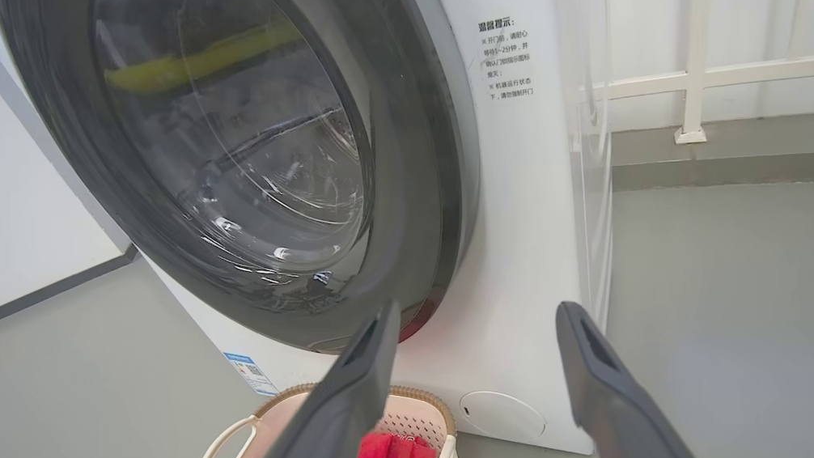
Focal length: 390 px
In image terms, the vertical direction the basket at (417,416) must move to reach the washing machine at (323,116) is up.
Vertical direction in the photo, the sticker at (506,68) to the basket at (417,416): down.
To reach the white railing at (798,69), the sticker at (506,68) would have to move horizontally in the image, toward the right.
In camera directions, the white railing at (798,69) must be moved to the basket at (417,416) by 80 cm to the left, 60 cm down and 38 cm back.
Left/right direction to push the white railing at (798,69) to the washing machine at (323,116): left.
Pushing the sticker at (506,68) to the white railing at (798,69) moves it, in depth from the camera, farther
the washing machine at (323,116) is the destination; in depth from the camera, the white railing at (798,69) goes closer
